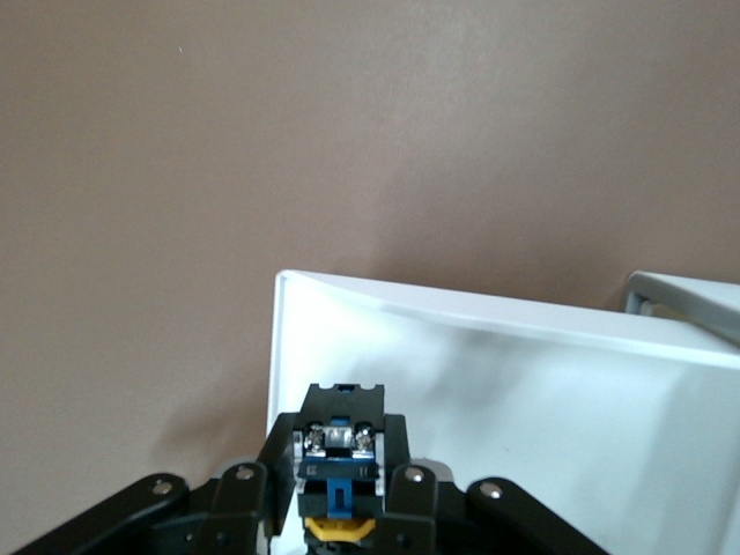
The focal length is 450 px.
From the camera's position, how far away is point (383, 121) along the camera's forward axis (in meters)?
0.291

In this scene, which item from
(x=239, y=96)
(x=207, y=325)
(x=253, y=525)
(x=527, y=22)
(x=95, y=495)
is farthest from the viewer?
(x=95, y=495)

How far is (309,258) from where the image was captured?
316mm

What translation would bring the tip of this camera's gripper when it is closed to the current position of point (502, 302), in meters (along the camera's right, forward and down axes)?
(0.084, 0.089, -0.047)

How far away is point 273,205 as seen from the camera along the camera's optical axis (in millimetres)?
312

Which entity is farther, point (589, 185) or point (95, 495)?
point (95, 495)

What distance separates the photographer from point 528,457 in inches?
11.29

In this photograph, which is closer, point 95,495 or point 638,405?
point 638,405

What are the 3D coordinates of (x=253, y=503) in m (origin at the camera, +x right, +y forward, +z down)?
(-0.028, 0.106, 0.053)

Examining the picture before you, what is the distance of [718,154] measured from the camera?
26.6 centimetres

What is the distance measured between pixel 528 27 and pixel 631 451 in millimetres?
269

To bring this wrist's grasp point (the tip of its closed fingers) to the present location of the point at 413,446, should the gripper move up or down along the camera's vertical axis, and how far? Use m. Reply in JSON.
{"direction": "down", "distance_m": 0.050}

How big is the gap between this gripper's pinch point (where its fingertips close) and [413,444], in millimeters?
141

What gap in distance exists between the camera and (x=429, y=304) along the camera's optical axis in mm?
232

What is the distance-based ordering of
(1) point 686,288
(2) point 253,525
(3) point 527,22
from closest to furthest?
(2) point 253,525 → (1) point 686,288 → (3) point 527,22

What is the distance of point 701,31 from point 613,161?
0.082 meters

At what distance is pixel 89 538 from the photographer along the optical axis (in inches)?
3.69

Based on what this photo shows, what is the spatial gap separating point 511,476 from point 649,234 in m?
0.179

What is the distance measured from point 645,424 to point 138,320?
362 millimetres

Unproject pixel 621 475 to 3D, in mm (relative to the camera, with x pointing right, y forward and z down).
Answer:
(158, 282, 125)

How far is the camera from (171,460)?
0.365 metres

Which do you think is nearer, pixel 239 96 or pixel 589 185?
pixel 589 185

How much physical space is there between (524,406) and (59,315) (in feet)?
1.170

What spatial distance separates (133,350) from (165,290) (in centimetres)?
5.9

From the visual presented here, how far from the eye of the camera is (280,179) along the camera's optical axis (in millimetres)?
308

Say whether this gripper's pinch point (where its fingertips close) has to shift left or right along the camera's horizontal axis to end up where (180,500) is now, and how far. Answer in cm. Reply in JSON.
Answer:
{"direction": "left", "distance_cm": 3.6}

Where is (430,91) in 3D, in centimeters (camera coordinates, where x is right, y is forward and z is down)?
(3.7, 28.3, -11.9)
